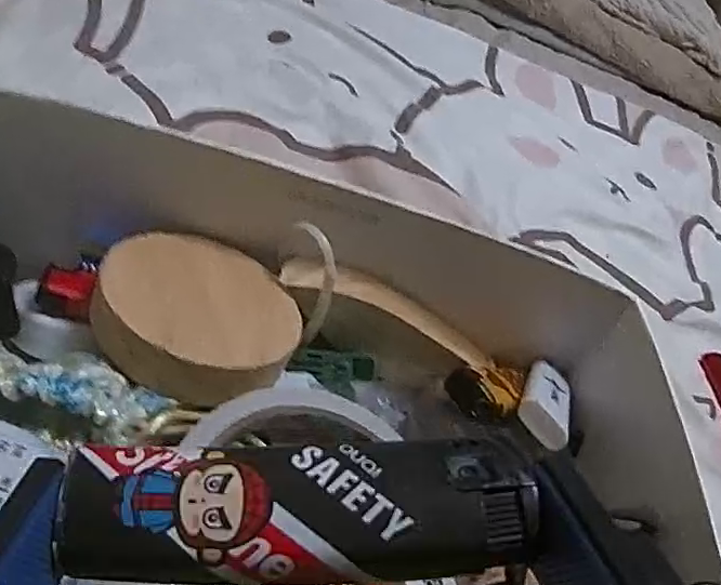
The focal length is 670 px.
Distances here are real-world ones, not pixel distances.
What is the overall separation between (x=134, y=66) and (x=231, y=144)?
0.316ft

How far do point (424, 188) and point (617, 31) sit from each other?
0.480 meters

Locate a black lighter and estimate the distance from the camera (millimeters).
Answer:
[301, 512], 101 millimeters

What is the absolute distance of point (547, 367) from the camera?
0.272m

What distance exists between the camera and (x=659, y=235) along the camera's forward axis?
51.7 centimetres

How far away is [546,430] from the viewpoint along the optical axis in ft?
0.705

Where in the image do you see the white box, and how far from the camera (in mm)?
(301, 189), 222 mm

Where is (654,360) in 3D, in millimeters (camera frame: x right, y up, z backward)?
(113, -26, -237)

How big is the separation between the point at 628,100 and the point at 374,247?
0.603 m

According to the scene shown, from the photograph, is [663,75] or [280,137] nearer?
[280,137]

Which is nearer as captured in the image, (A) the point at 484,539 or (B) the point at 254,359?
(A) the point at 484,539

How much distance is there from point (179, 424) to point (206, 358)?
0.020 metres

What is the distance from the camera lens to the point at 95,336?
0.623 ft

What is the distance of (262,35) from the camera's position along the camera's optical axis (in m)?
0.502

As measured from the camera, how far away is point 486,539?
0.333 ft

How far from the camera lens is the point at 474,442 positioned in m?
0.114

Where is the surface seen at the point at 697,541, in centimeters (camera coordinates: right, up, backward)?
(11.3, -8.1, -18.8)

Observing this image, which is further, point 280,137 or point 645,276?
point 645,276

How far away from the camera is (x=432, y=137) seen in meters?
0.492
